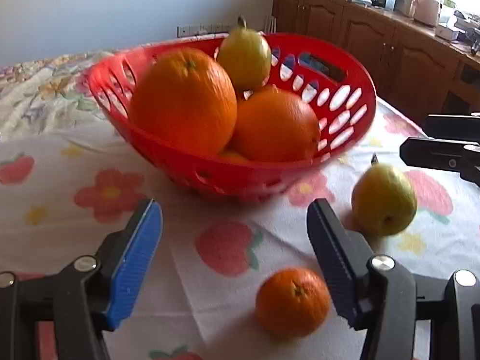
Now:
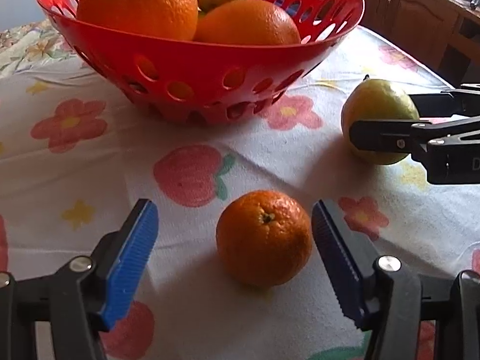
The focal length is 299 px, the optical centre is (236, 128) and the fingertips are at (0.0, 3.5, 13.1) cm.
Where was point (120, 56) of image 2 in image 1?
[176, 162]
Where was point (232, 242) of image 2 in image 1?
[270, 310]
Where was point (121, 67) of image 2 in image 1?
[176, 169]
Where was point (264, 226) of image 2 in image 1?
[296, 298]
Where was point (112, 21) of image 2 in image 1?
[168, 128]
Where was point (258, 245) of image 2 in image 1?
[292, 311]
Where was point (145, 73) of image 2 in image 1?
[199, 175]
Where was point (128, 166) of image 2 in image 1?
[173, 240]
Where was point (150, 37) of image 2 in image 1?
[205, 153]
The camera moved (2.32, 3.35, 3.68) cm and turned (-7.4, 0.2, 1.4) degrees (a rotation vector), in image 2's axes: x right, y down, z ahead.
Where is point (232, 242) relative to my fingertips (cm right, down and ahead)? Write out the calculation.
In image 1: (270, 310)
Lens distortion: too large to triangulate
Depth ≈ 12.0 cm
Right of the camera ≈ -0.2 cm
Down from the camera ≈ 4.9 cm
From the fingertips = (right, down, depth) − fingertips = (-0.2, 4.9, 12.0) − (0.0, 3.5, 13.1) = (-0.2, 1.4, -1.1) cm
Is that point where the fingertips would close? maybe
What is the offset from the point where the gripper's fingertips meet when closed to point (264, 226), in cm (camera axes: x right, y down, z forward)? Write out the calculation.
In image 1: (296, 298)
Lens distortion: too large to triangulate
Depth ≈ 11.8 cm
Right of the camera ≈ 1.1 cm
Down from the camera ≈ 4.1 cm
From the fingertips = (right, down, depth) − fingertips = (1.1, 4.1, 11.8) − (0.0, 3.5, 13.1) = (1.1, 0.6, -1.3) cm
Is that point where the fingertips would close? yes
